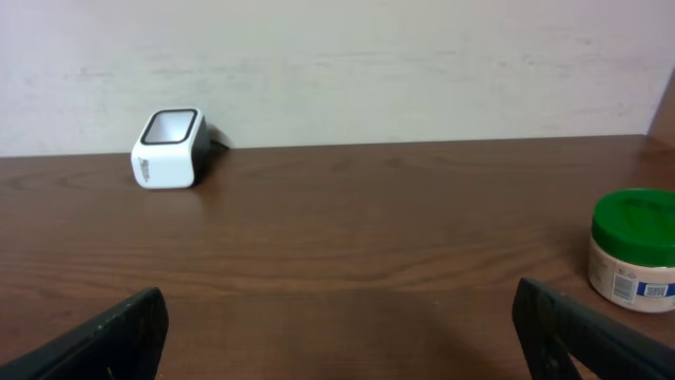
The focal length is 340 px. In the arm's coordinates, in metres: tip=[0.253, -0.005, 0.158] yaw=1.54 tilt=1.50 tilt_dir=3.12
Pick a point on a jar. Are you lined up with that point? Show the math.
Jar: pixel (631, 263)
Spot straight below the gripper: below the picture
Offset right in the picture ≈ 0.225 m
Offset up in the picture ≈ 0.141 m
Picture right, in the arm's axes = (cos(yaw), sin(yaw)) = (cos(1.54), sin(1.54)) = (0.031, 1.000)
Picture up, in the arm's axes = (-sin(yaw), cos(yaw)) = (-1.000, 0.031)
Move = offset right · picture right + offset up · picture up = 0.225 · (0.031, 1.000) + 0.141 · (-1.000, 0.031) = (-0.134, 0.229) m
New position = tip + move = (0.253, -0.005) + (-0.134, 0.229) = (0.119, 0.224) m
Distance to move = √((-0.134)² + 0.229²) = 0.265 m
Lined up (within 0.02 m)? 0.265 ≥ 0.02, so no
